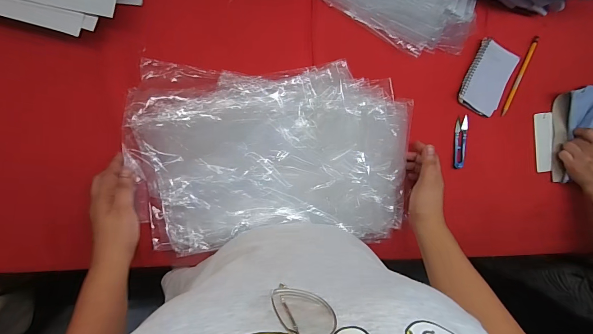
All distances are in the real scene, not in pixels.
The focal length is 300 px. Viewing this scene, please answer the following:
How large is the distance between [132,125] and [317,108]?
302 mm

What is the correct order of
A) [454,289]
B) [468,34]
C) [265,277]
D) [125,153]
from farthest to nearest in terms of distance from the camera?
[468,34]
[125,153]
[454,289]
[265,277]

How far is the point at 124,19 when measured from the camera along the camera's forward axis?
47.5 centimetres

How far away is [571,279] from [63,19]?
1306 mm

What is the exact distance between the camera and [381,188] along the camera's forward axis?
53.4 centimetres

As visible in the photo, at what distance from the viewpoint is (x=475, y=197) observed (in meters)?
0.665

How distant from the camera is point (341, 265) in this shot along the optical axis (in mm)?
283

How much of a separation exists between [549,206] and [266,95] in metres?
0.645

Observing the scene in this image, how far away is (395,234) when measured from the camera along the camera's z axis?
1.952 ft

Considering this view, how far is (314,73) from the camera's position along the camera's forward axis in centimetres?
52.8

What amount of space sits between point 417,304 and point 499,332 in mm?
247

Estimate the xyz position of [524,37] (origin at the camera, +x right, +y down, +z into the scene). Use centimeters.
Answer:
(47.1, -26.8, 61.9)

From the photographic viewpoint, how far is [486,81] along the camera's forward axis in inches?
23.09

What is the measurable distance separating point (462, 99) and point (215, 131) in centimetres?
47.8

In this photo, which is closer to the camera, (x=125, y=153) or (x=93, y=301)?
(x=93, y=301)

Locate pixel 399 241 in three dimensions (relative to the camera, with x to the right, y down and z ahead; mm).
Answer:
(202, 146, 589)

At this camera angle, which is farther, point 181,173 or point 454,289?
point 181,173

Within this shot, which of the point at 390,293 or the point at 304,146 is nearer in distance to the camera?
the point at 390,293

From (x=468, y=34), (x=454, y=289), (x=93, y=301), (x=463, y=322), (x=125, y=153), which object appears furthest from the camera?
(x=468, y=34)

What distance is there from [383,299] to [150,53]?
0.515 m

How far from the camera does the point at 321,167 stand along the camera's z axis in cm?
50.7

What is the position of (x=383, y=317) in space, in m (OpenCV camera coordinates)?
(0.060, 0.105, 0.209)

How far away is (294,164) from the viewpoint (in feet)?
1.685
